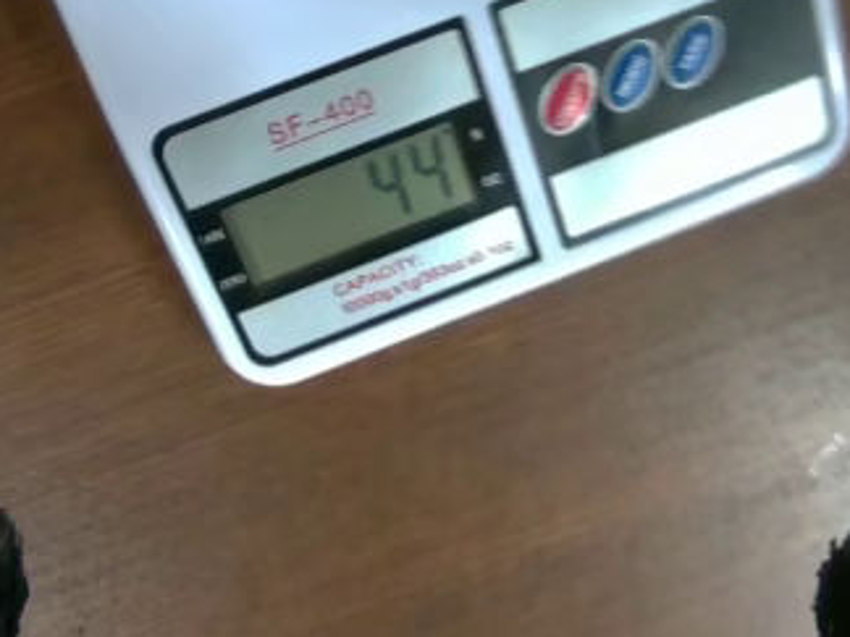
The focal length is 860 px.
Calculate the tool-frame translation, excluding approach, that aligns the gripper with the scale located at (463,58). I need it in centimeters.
0.6cm right, 3.5cm up
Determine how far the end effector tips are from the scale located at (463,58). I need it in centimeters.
11.3cm
